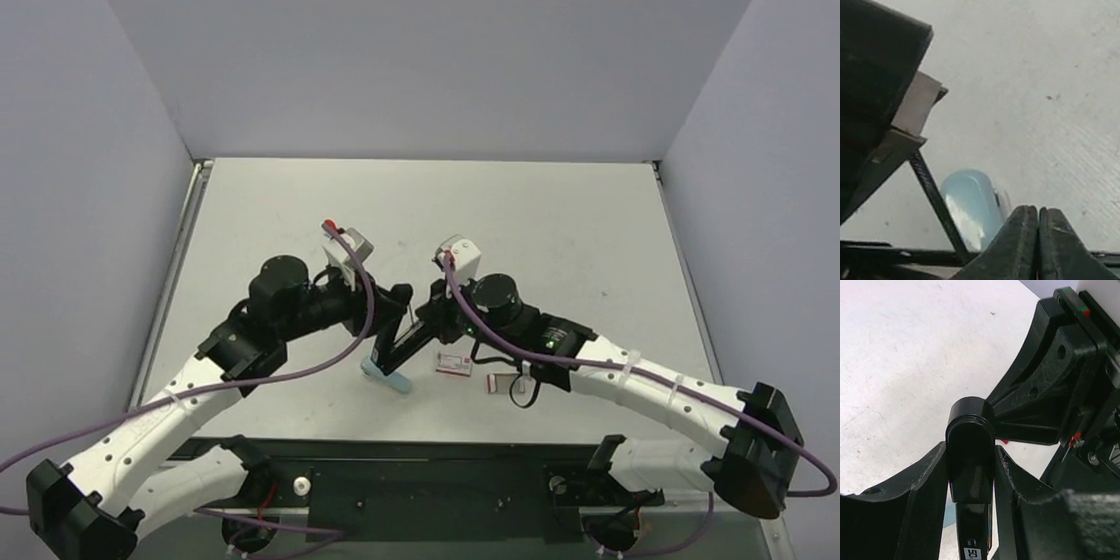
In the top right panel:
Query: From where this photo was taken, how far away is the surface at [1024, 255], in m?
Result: 0.109 metres
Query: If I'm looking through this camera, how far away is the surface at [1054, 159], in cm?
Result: 36.3 centimetres
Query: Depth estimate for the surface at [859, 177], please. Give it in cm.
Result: 10.4 centimetres
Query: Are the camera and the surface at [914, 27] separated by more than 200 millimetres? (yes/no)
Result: no
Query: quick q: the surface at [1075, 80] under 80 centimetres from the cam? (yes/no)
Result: yes
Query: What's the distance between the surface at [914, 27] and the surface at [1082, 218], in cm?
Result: 26.7 centimetres
